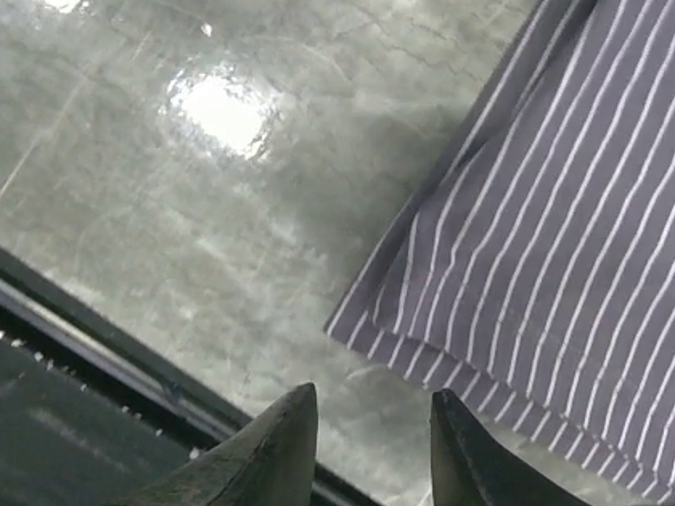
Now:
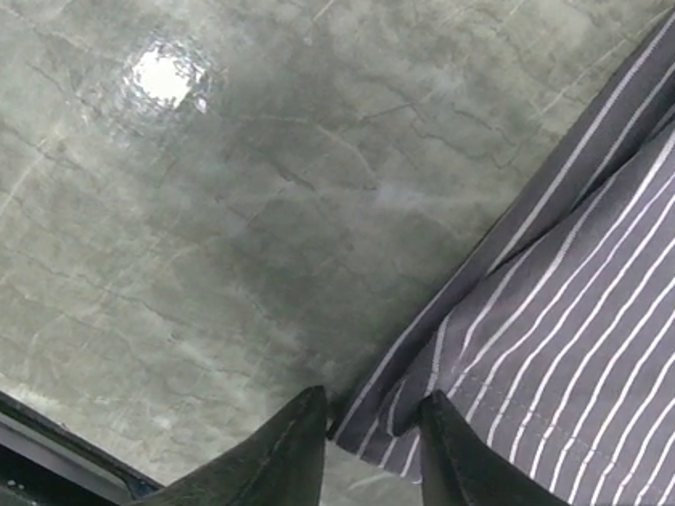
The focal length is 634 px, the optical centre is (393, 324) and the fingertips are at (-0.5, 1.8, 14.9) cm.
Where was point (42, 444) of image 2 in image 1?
[86, 341]
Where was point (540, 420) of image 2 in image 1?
[514, 315]
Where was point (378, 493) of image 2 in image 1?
[373, 384]
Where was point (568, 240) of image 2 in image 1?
[509, 135]
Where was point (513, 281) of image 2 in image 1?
[469, 177]
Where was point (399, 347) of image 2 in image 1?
[381, 246]
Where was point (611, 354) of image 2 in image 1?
[571, 250]
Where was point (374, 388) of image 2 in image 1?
[362, 284]
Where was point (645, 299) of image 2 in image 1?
[592, 194]
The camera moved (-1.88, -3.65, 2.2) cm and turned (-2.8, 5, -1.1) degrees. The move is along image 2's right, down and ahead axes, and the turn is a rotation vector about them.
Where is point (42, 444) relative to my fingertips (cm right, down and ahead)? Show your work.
Same point in image 1: (86, 341)
Lens distortion: small
Without the rotation = (86, 341) rotated by (2.8, -5, 1.1) degrees = (14, 303)
Parallax in y = 303 - 444 = -141 px
Pixels from centre = 303 - 324 = -21 px
Depth = (focal length * move down - pixels from centre * move ahead) / parallax = (634 * (-3.65) - (-21) * 2.2) / (-141) = (-2314.1 - (-46.2)) / (-141) = -2267.9 / (-141) = 16.1 cm
Right of the camera ~ -9.1 cm
Down from the camera ~ 3.1 cm
Offset = (right, down, depth) - fingertips = (-9.1, 3.1, 16.1) - (-0.5, 1.8, 14.9) = (-8.6, 1.3, 1.2) cm
Would closing now pinch that exact spot? no
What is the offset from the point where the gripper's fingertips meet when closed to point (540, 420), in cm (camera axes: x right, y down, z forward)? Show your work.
Same point in image 1: (514, 315)
Lens distortion: small
Without the rotation = (514, 315) rotated by (2.8, -5, 1.1) degrees = (458, 286)
Parallax in y = 286 - 420 = -134 px
Pixels from centre = 286 - 324 = -38 px
Depth = (focal length * move down - pixels from centre * move ahead) / parallax = (634 * (-3.65) - (-38) * 2.2) / (-134) = (-2314.1 - (-83.6)) / (-134) = -2230.5 / (-134) = 16.6 cm
Right of the camera = (x - centre x) * depth / focal length = (540 - 393) * 16.6 / 634 = 3.8 cm
Down from the camera = (y - centre y) * depth / focal length = (420 - 324) * 16.6 / 634 = 2.5 cm
Offset = (right, down, depth) - fingertips = (3.8, 2.5, 16.6) - (-0.5, 1.8, 14.9) = (4.3, 0.7, 1.7) cm
Would closing now pinch that exact spot? maybe
